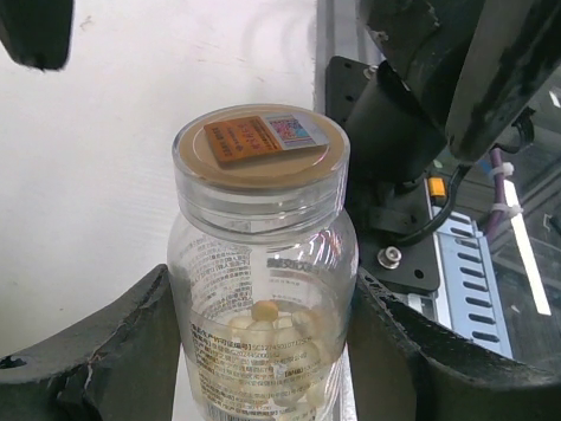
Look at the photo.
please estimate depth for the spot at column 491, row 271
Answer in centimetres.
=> 30.5 centimetres
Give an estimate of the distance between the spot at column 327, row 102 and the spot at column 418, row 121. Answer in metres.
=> 0.104 metres
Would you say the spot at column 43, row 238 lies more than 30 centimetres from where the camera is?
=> no
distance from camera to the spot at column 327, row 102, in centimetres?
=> 34.1 centimetres
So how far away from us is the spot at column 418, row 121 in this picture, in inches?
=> 9.9 inches
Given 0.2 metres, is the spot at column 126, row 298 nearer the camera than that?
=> yes
